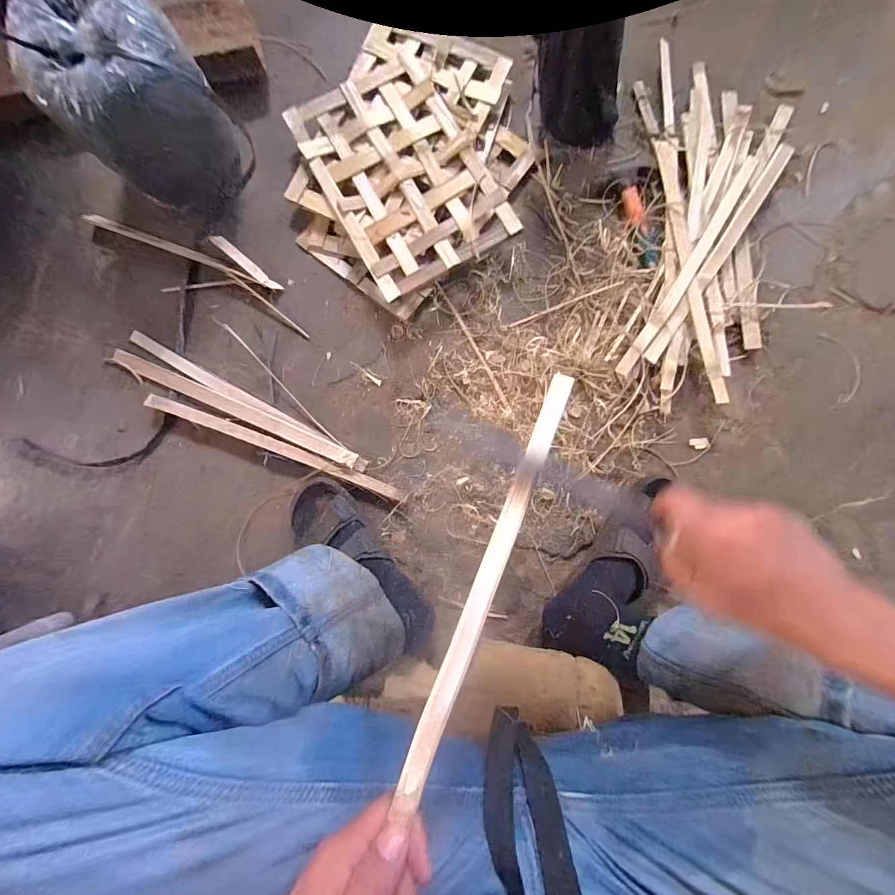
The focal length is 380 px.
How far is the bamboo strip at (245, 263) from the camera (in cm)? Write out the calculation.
Opposite edges: (211, 235), (277, 290)
True span ≈ 13.4 cm
Apparent span = √((277 − 211)² + (290 − 235)²) = 86 px
Depth = focal length × true span ÷ apparent span = 380 × 13.4 ÷ 86 = 59.2 cm
